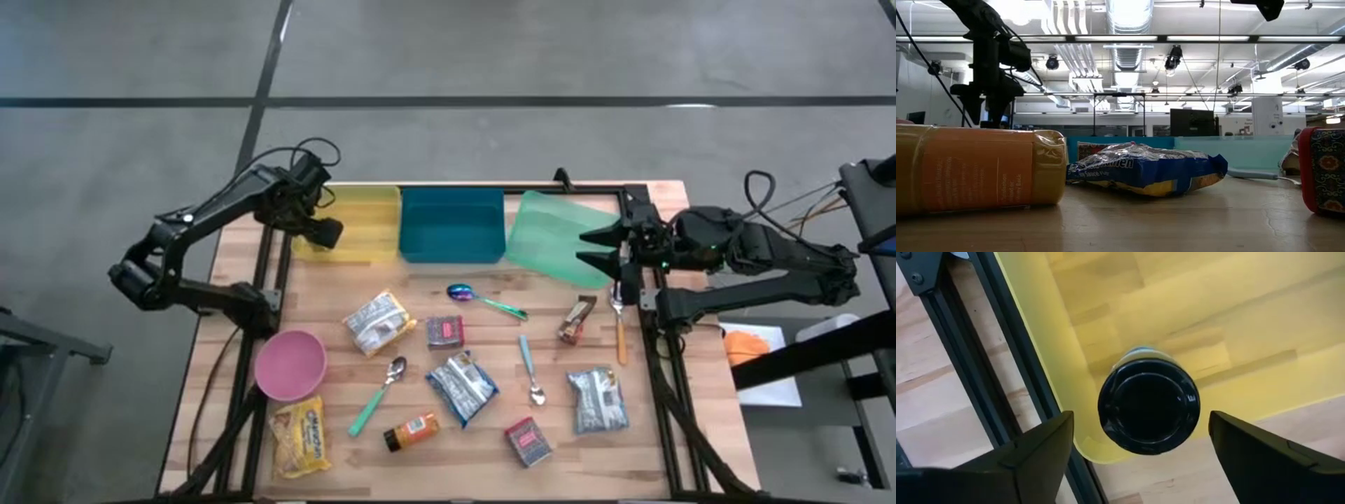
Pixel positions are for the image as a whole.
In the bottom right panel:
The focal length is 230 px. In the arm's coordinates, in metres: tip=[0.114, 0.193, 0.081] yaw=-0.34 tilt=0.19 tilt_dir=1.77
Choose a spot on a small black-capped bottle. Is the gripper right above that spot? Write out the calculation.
Small black-capped bottle: at (1149, 404)
Spot straight below the gripper: (1143, 419)
Gap right in the image ~ 0.002 m
Gap up in the image ~ 0.011 m
Image right, in the arm's axes = (cos(yaw), sin(yaw)) = (cos(-0.34), sin(-0.34)) = (0.943, -0.333)
Image up, in the arm's axes = (-sin(yaw), cos(yaw)) = (0.333, 0.943)
Move = gap right * image right + gap up * image up = 0.002 * (0.943, -0.333) + 0.011 * (0.333, 0.943) = (0.006, 0.010) m
Goal = tip + move = (0.114, 0.193) + (0.006, 0.010) = (0.120, 0.203) m
Length of the move = sqrt(0.006**2 + 0.010**2) = 0.012 m
Lined up (within 0.02 m)? 0.012 < 0.02, so yes
